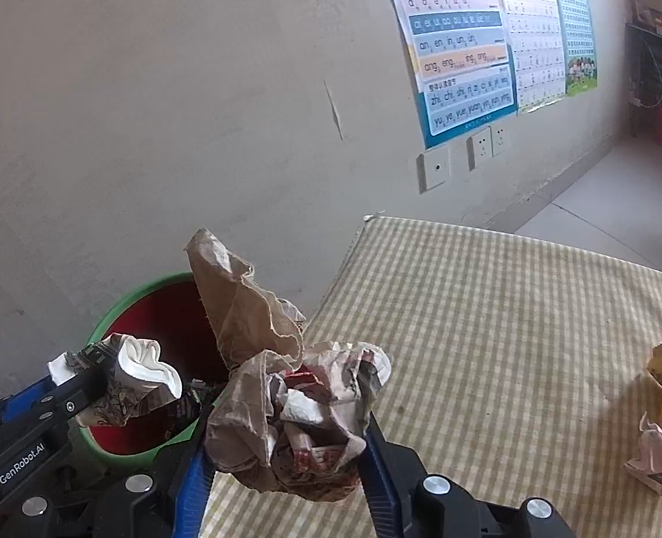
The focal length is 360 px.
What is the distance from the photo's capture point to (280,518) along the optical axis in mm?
204

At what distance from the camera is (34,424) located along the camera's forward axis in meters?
0.096

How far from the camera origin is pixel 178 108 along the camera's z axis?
0.432m

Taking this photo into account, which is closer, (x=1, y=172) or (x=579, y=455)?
(x=579, y=455)

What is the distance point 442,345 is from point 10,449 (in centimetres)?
29.8

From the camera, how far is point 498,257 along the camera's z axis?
0.355m

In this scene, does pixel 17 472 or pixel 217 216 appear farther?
pixel 217 216

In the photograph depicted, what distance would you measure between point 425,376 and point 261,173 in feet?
1.339

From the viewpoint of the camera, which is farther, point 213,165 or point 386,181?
point 386,181

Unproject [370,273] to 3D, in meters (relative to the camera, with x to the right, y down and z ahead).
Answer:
(0.042, 0.004, 0.377)

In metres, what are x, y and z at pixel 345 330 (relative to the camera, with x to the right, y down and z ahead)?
(0.013, 0.056, 0.327)

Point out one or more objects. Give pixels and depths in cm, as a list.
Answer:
- brown paper wad (284, 408): 9.4 cm

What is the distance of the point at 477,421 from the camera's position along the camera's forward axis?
0.232 metres

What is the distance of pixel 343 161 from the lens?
0.625 meters

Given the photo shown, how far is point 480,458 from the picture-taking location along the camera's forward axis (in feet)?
0.689

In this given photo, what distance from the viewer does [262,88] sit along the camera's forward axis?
486mm

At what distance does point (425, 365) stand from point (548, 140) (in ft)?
3.624

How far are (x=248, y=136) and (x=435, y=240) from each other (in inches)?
12.29
